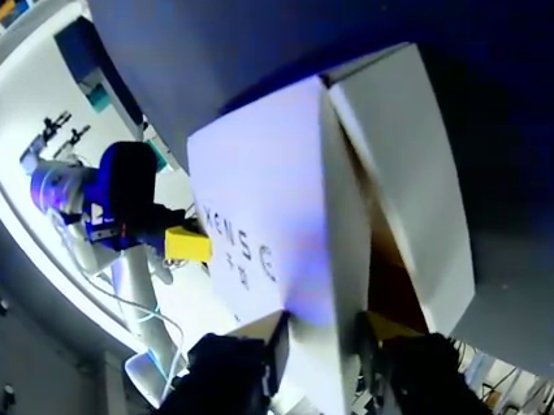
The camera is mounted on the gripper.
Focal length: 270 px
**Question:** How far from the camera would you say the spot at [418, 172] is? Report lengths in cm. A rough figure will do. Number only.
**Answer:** 8

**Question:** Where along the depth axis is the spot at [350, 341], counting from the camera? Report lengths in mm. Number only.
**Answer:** 98

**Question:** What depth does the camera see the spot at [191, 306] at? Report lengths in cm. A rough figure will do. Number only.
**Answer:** 321

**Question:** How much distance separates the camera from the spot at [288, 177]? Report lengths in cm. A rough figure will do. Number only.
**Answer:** 9

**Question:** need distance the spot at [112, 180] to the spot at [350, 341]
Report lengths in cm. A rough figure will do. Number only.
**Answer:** 26

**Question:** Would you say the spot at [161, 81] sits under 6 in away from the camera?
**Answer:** No

